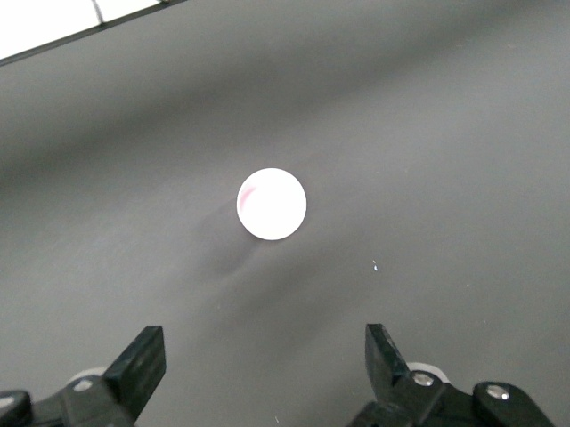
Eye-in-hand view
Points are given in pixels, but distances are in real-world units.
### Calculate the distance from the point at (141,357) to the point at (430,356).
19.3 inches.

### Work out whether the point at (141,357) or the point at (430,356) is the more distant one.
The point at (430,356).

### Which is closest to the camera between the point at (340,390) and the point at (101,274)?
The point at (101,274).

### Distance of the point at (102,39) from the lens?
15.8 inches.

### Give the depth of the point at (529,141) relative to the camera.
22.5 inches.

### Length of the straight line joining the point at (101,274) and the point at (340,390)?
13.5 inches.

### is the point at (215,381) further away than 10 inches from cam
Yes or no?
Yes.

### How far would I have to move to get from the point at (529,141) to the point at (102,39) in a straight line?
25.5 inches.

